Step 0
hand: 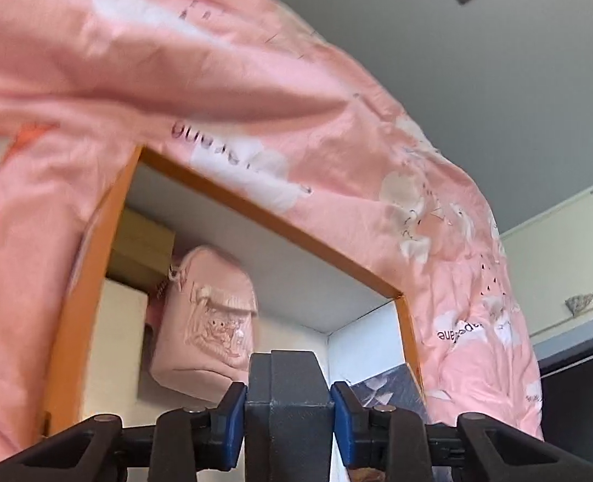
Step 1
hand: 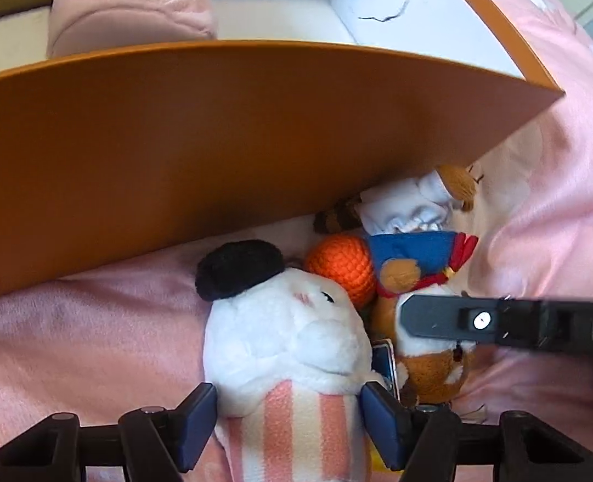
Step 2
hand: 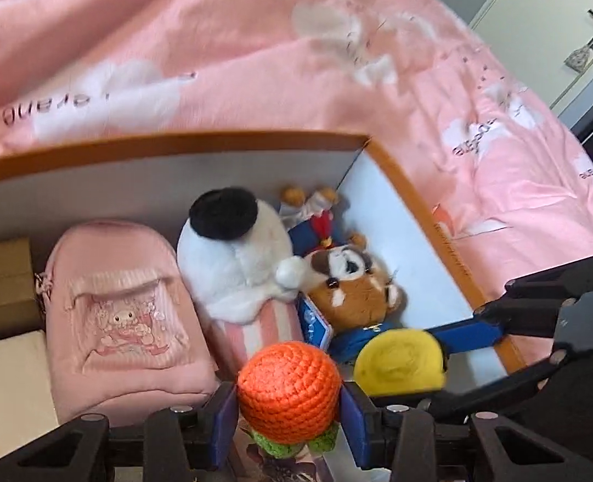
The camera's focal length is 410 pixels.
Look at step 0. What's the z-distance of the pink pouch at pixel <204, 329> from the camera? 28.5 cm
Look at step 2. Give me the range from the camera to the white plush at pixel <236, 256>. 22.0 cm
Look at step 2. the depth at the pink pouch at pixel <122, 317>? 19.5 cm
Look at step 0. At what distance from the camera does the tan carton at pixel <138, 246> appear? 28.3 cm
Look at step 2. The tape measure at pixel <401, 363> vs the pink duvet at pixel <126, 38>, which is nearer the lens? The tape measure
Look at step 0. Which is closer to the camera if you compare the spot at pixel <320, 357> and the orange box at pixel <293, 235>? The orange box at pixel <293, 235>
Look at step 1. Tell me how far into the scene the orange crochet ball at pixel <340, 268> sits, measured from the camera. 19.3 cm
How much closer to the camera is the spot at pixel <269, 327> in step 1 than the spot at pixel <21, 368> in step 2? 3.3 cm
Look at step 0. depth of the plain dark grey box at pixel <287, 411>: 12.3 cm
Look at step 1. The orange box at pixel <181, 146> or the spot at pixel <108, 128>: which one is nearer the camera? The spot at pixel <108, 128>
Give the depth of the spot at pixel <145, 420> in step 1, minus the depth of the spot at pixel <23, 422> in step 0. -11.0 cm
